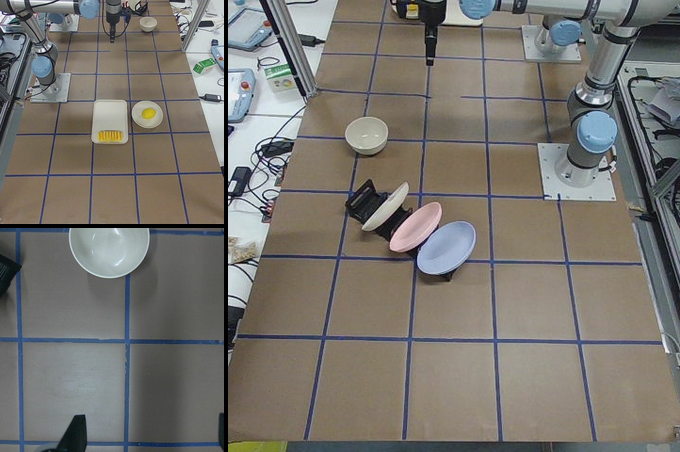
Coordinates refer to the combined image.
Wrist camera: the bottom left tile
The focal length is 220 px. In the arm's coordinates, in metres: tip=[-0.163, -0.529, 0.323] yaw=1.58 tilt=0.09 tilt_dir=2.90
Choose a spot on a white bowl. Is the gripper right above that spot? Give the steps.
White bowl: pixel (108, 249)
Spot straight below the gripper: (137, 362)
Gap right in the image ≈ -0.057 m
Gap up in the image ≈ 0.249 m
Image right, in the arm's axes = (cos(yaw), sin(yaw)) = (cos(1.58), sin(1.58)) = (-0.009, 1.000)
Image up, in the arm's axes = (-sin(yaw), cos(yaw)) = (-1.000, -0.009)
Move = gap right * image right + gap up * image up = -0.057 * (-0.009, 1.000) + 0.249 * (-1.000, -0.009) = (-0.248, -0.059) m
Target = tip + move = (-0.163, -0.529) + (-0.248, -0.059) = (-0.411, -0.588) m
Length of the move = sqrt((-0.248)^2 + (-0.059)^2) = 0.255 m
Lined up (within 0.02 m)? 0.255 >= 0.02, so no
